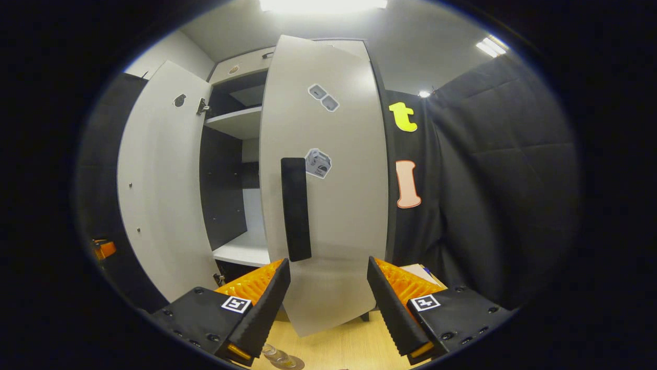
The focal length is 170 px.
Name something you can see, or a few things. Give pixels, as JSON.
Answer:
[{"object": "black handle", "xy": [296, 208]}]

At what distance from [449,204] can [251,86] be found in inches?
48.86

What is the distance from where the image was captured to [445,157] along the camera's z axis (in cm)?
91.8

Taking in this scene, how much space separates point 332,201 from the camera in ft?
1.109

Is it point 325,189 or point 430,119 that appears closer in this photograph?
point 325,189

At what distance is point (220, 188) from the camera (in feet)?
1.629

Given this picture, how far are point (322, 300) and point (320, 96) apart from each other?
1.915 ft

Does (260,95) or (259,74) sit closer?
(259,74)

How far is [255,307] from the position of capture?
0.063 meters

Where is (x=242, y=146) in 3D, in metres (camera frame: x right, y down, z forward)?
(-0.380, -0.197, 0.653)

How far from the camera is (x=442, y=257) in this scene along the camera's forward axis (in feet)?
2.745

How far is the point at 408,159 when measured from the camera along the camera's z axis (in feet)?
3.231

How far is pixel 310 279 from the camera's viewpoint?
1.144 feet

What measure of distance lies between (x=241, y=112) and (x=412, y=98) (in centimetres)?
129.6

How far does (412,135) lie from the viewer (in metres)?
1.019

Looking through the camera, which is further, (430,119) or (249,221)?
(430,119)

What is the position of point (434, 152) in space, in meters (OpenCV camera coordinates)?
(0.755, -0.268, 1.002)

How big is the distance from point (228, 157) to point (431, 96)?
1426 millimetres
